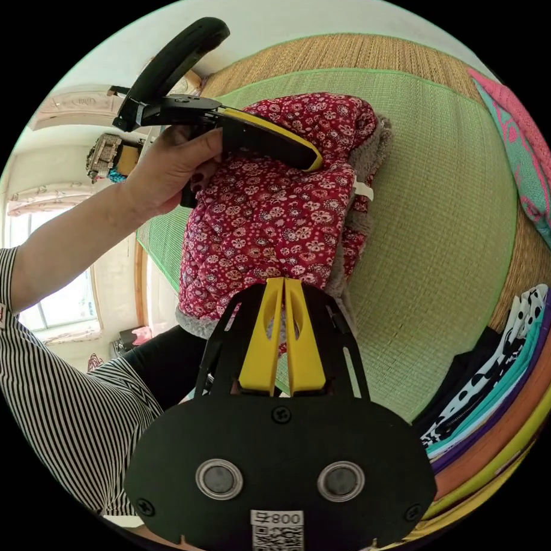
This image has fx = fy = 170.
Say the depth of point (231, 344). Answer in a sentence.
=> Looking through the camera, point (231, 344) is about 7.2cm away.
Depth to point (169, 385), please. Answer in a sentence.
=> The camera sees point (169, 385) at a depth of 28.8cm.
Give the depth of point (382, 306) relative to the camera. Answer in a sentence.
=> The estimated depth of point (382, 306) from the camera is 18.7cm.
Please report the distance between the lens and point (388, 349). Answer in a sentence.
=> As far as I can tell, point (388, 349) is 18.2cm from the camera.
